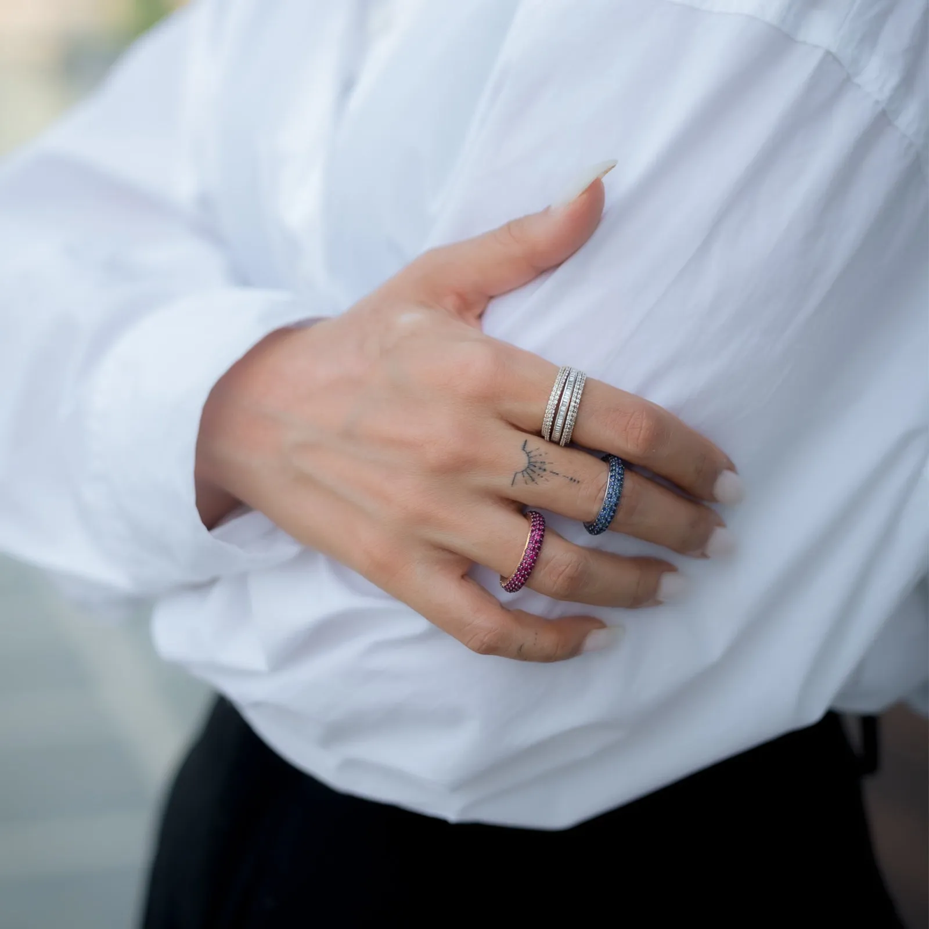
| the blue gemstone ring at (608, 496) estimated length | 0.022 metres |
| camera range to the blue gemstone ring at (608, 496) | 0.313 metres |
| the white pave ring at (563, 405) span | 0.020 metres |
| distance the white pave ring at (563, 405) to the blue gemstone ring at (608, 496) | 0.028 metres |
